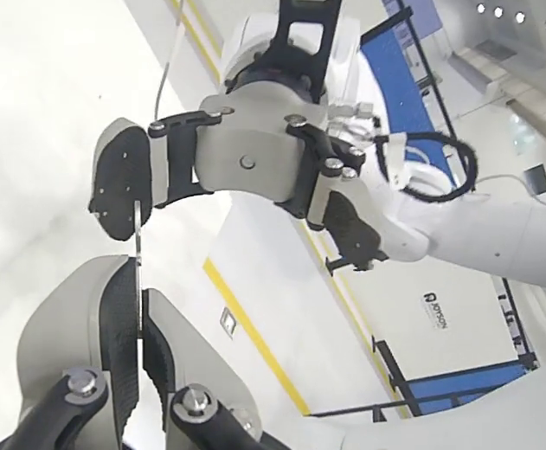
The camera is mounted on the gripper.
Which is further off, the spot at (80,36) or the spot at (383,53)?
spot at (383,53)

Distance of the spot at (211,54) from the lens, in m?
3.16

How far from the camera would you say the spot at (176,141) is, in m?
0.23

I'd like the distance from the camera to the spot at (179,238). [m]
0.60

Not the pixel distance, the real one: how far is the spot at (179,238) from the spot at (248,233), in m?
2.19

